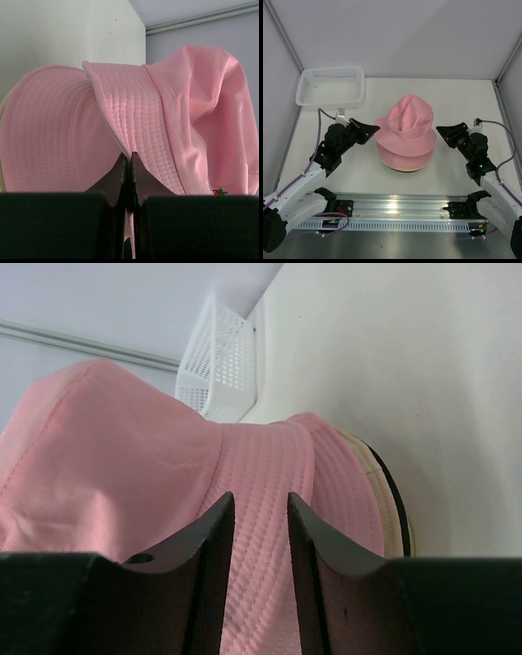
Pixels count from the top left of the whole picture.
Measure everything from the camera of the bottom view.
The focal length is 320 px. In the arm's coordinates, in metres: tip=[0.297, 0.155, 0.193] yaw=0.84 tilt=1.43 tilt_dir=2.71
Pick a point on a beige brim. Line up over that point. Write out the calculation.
Beige brim: at (377, 485)
Spot straight below the gripper: (492, 520)
Gap right in the image ≈ -0.019 m
Gap up in the image ≈ 0.022 m
Image right, in the arm's axes = (cos(yaw), sin(yaw)) = (cos(0.84), sin(0.84)) = (0.667, 0.745)
Image up, in the arm's axes = (-sin(yaw), cos(yaw)) = (-0.745, 0.667)
Move = gap right × image right + gap up × image up = -0.019 × (0.667, 0.745) + 0.022 × (-0.745, 0.667) = (-0.029, 0.001) m
Target = tip + move = (0.297, 0.155) + (-0.029, 0.001) = (0.268, 0.156) m
Length of the move = √((-0.029)² + 0.001²) = 0.029 m
Lined up already (within 0.02 m)? 0.029 ≥ 0.02, so no
